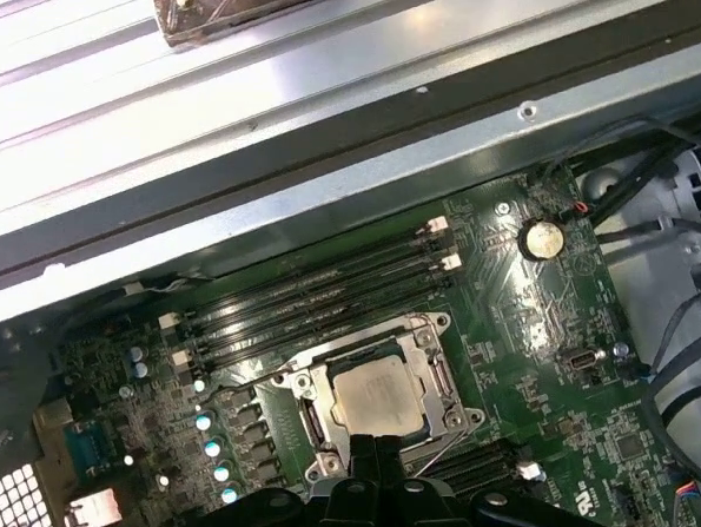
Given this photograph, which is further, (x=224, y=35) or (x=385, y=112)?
(x=224, y=35)

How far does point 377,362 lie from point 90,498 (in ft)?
0.512

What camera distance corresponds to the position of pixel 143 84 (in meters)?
0.283

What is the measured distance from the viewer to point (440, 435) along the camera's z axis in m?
0.248

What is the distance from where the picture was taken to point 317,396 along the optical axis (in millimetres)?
245

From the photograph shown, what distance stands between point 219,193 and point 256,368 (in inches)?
6.48

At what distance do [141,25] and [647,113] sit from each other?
0.936 ft

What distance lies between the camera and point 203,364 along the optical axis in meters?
0.242

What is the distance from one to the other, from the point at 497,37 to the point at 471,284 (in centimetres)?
15.3

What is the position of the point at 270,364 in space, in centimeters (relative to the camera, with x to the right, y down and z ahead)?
(-4.4, 5.5, 25.3)

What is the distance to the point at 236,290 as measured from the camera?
0.254m

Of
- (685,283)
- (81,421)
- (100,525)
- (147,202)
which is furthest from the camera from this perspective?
(685,283)

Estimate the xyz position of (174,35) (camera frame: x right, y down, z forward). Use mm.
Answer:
(-104, -134, 276)

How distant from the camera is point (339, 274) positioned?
25.4 centimetres

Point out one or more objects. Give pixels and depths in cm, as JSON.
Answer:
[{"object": "cpu cover", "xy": [440, 383], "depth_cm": 24.8}]

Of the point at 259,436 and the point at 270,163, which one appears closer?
the point at 270,163

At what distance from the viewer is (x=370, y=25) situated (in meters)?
0.287

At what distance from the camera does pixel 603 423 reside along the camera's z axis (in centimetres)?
25.4
